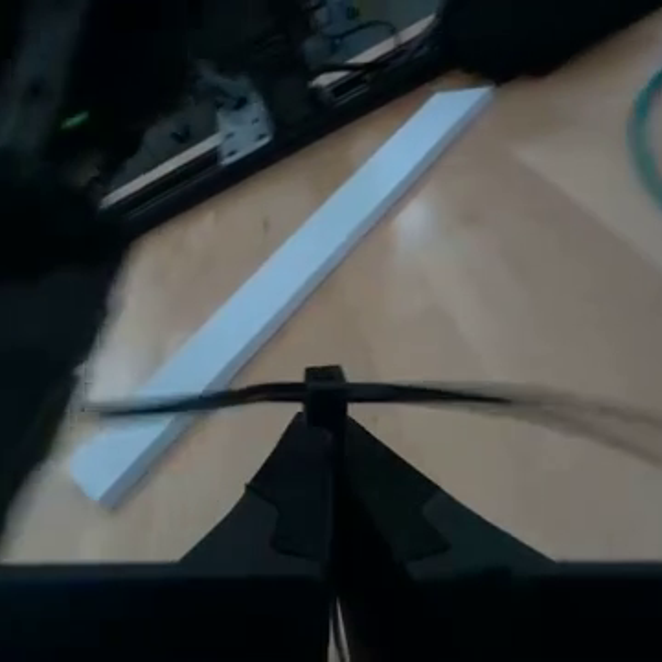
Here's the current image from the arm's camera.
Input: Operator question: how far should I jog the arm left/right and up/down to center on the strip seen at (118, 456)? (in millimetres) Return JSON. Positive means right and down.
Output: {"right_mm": -99, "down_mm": 117}
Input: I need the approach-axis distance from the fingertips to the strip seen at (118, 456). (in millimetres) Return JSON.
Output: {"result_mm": 184}
